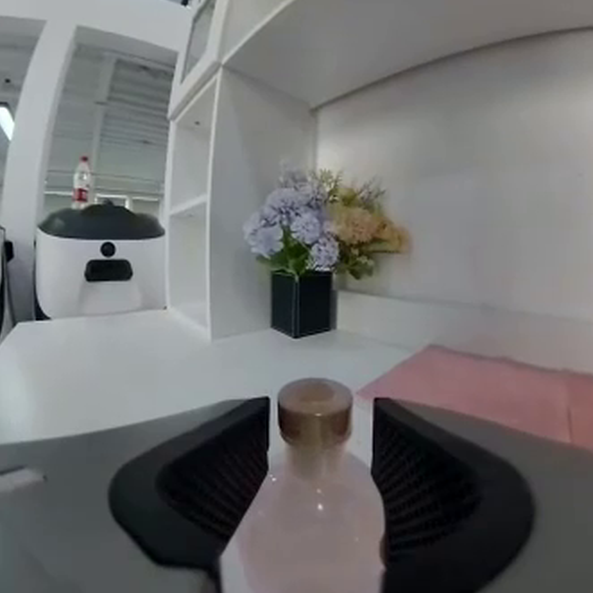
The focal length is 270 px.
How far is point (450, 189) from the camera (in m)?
0.389
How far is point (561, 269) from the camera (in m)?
0.291
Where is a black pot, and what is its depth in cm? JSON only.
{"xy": [300, 301], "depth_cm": 45.9}
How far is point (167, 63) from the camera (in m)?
1.489
